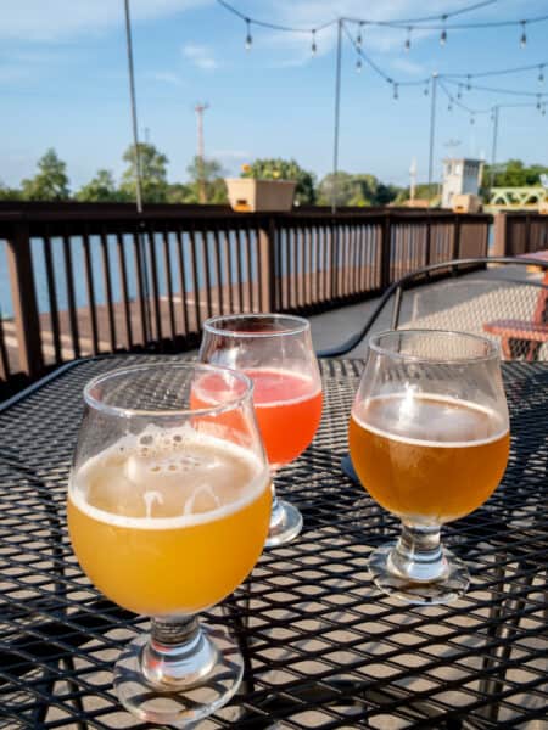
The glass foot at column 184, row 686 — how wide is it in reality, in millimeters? roughly 60 mm
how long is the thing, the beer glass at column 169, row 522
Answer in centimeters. roughly 16.7 cm
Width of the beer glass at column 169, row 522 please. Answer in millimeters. roughly 91 mm
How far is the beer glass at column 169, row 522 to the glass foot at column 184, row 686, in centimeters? roughly 8.1 cm
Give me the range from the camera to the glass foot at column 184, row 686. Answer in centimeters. roughly 34.2 cm
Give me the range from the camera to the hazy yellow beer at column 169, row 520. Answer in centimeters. roughly 32.8 cm
